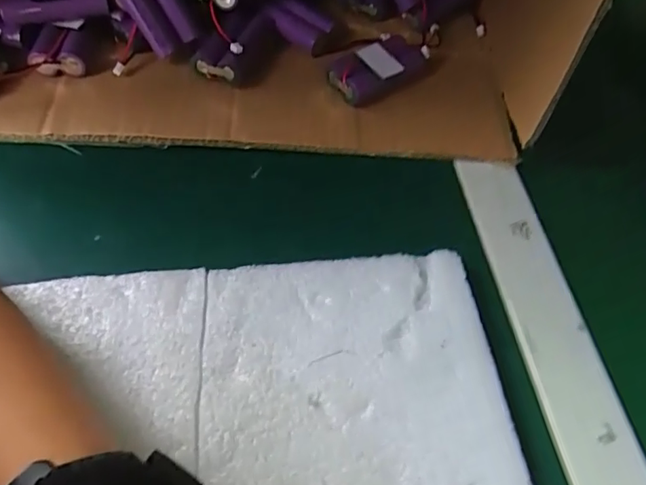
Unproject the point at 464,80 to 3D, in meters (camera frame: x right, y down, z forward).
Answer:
(0.107, -0.123, 0.411)

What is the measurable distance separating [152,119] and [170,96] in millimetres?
24

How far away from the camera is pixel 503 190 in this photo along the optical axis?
0.349m

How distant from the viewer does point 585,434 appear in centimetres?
26.7

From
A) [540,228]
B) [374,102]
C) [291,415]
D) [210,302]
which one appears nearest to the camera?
[291,415]

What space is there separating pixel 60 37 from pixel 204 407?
280mm

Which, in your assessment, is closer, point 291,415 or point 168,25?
point 291,415

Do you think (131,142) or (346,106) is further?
(346,106)

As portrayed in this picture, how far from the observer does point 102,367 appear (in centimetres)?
25.4

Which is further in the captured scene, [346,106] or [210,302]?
[346,106]

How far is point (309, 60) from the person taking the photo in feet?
1.273

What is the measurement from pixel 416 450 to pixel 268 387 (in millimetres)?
74

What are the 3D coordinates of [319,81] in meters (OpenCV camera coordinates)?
(-0.002, -0.112, 0.377)

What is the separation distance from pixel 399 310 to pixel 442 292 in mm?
28

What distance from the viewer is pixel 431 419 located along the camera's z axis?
0.833ft

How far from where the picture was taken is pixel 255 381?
257mm

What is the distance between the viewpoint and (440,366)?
26.8 cm

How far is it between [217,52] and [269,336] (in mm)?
199

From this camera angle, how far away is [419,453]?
246 mm

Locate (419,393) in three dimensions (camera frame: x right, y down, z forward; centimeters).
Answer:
(4.6, 7.3, 26.0)

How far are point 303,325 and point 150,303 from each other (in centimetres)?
7.8

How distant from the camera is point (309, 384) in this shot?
0.848 ft

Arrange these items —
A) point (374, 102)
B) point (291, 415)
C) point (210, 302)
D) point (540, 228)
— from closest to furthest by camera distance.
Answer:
point (291, 415) → point (210, 302) → point (540, 228) → point (374, 102)
